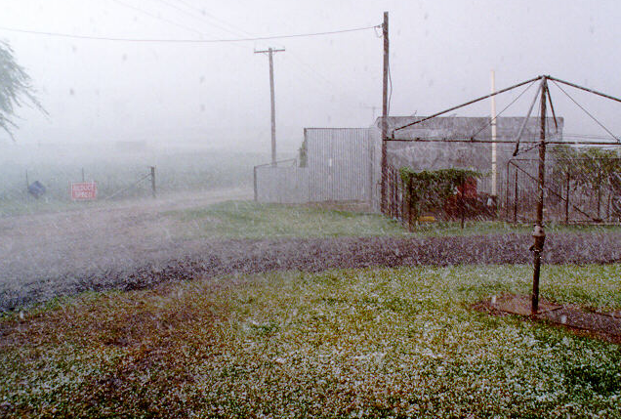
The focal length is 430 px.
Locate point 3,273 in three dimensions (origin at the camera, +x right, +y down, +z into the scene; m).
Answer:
(-5.96, 1.25, 8.53)

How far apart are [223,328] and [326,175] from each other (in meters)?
16.2

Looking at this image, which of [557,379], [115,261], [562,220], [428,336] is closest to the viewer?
[557,379]

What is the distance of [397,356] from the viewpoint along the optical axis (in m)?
4.62

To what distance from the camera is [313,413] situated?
3613 millimetres

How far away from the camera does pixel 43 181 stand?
28554 mm

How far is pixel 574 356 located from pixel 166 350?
175 inches

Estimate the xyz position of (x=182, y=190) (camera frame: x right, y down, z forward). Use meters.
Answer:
(-9.26, -1.34, 31.52)

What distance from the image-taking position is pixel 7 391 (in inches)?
161

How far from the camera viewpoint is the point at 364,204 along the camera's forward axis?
67.3ft

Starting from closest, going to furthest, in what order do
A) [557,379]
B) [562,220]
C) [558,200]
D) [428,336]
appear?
[557,379], [428,336], [562,220], [558,200]

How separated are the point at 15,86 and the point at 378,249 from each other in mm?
23311

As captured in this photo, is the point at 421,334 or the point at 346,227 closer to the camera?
the point at 421,334

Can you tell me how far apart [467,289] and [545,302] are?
1.16m

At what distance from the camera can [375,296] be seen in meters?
6.74

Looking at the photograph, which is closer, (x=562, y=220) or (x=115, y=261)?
(x=115, y=261)

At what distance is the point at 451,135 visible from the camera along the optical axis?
18.8 metres

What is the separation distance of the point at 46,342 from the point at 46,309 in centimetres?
143

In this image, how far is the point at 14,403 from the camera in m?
3.89

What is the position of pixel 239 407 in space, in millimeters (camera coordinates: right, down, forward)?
(-603, 1692, 3722)

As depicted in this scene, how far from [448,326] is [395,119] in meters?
14.1

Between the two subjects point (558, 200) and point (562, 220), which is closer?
point (562, 220)

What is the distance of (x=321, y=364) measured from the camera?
14.7 ft
